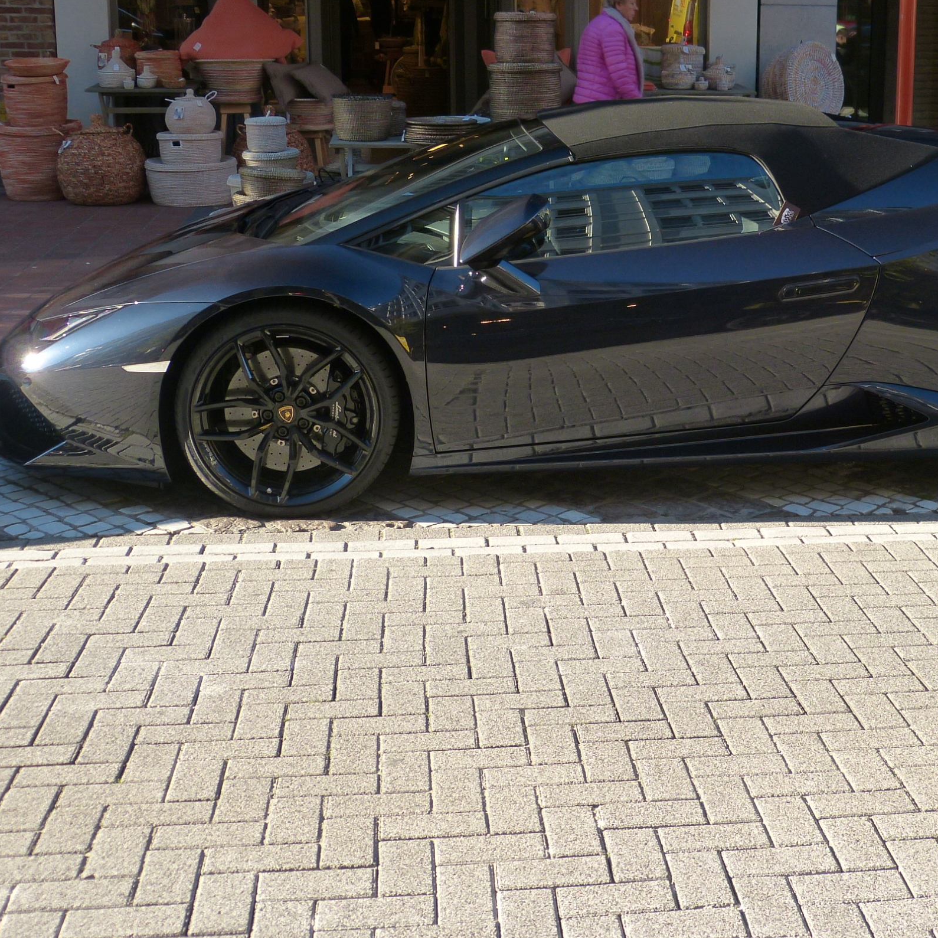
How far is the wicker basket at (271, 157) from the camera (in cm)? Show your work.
Edge pixels: (242, 154), (297, 158)
Physical span ≈ 32.7 cm
Span in the image = sqrt((297 - 242)^2 + (158 - 154)^2) = 55 px
Focal length ≈ 1530 px
Depth = focal length * physical span / span in the image = 1530 * 32.7 / 55 = 909.7 cm
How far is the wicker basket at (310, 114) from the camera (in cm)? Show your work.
Edge pixels: (287, 112), (333, 112)
Physical span ≈ 33.8 cm
Span in the image = 333 - 287 = 46 px
Depth = focal length * physical span / span in the image = 1530 * 33.8 / 46 = 1124.2 cm
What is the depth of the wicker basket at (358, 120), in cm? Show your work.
Edge pixels: (333, 118), (390, 118)
Physical span ≈ 35.7 cm
Span in the image = 390 - 333 = 57 px
Depth = focal length * physical span / span in the image = 1530 * 35.7 / 57 = 958.3 cm
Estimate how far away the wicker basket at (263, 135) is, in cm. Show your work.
Edge pixels: (245, 132), (286, 132)
Physical span ≈ 24.5 cm
Span in the image = 286 - 245 = 41 px
Depth = focal length * physical span / span in the image = 1530 * 24.5 / 41 = 914.3 cm
